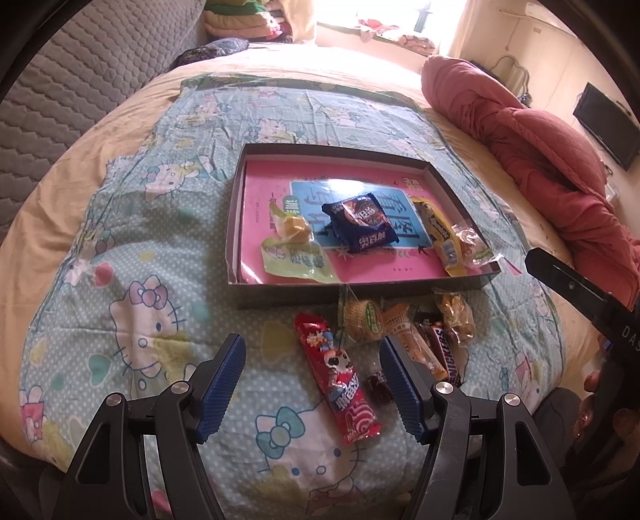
**Question:** How far into the scene is the green-yellow packet located at (296, 255), counting from the camera?
[A] 24.2 in
[B] 8.6 in
[C] 14.4 in
**Answer:** B

**Question:** How far into the scene is the yellow bar located at (439, 236), counting from the camera?
[A] 3.0 in
[B] 5.5 in
[C] 10.3 in
[D] 1.6 in
**Answer:** C

**Question:** How far into the scene is the long red packet located at (340, 379), counting from the camera?
[A] 14.4 in
[B] 6.6 in
**Answer:** B

**Question:** How far into the scene is the point at (488, 187), counting from the camera?
[A] 25.5 in
[B] 17.4 in
[C] 37.5 in
**Answer:** B

**Question:** How far into the scene is the blue cookie packet located at (362, 224), counting from the camera?
[A] 9.4 in
[B] 17.9 in
**Answer:** A

